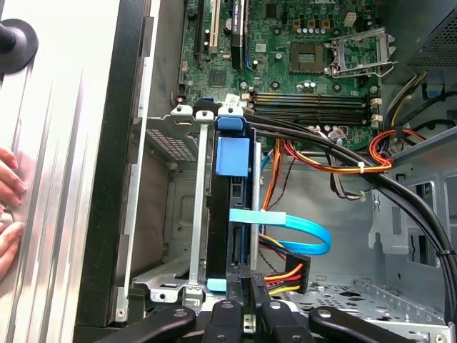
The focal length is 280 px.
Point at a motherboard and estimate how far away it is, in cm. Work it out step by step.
Location: (264, 56)
Opposite edges: (180, 71), (376, 74)
Span in the image = sqrt((376 - 180)**2 + (74 - 71)**2) = 196 px
Physical span ~ 23.6 cm
Distance from the camera = focal length * physical span / span in the image = 280 * 23.6 / 196 = 33.7 cm
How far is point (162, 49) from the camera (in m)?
0.293
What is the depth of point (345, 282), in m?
0.317
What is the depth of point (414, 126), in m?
0.340
